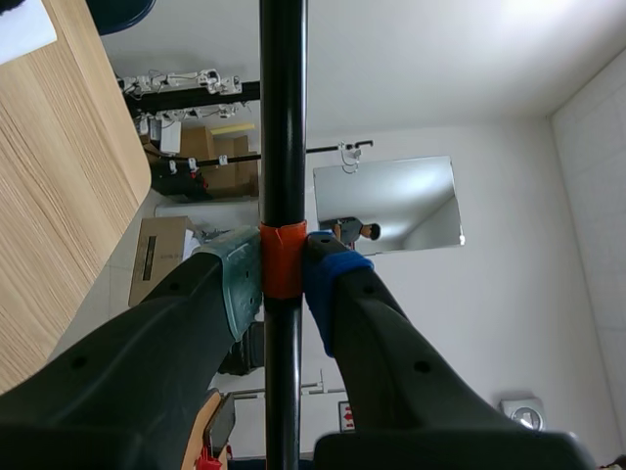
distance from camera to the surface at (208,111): 74.2 in
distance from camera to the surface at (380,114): 92.7 in
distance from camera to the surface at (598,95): 79.2 in
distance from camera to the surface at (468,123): 99.6 in
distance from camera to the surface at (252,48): 66.7 in
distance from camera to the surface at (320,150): 66.9 in
